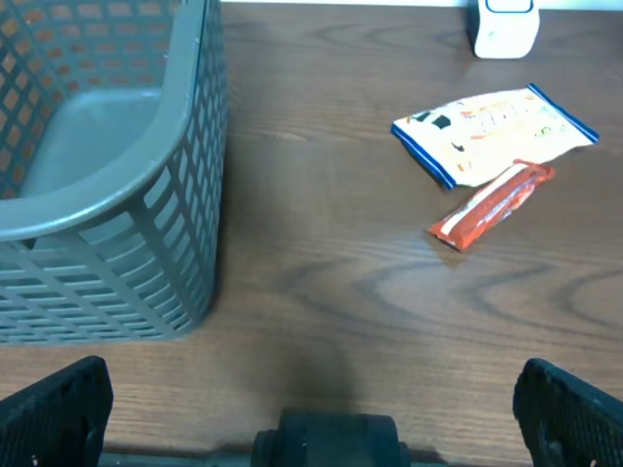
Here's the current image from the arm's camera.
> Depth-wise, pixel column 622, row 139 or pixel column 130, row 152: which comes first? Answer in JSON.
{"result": "pixel column 130, row 152"}
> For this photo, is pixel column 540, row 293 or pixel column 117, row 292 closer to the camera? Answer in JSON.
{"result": "pixel column 117, row 292"}
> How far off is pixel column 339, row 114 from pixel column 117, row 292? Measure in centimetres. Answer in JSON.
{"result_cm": 41.1}
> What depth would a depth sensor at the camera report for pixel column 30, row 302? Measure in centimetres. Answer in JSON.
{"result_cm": 29.2}
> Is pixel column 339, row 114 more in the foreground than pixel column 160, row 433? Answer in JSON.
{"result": false}
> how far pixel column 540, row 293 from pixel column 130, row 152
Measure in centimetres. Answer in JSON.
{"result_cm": 42.7}
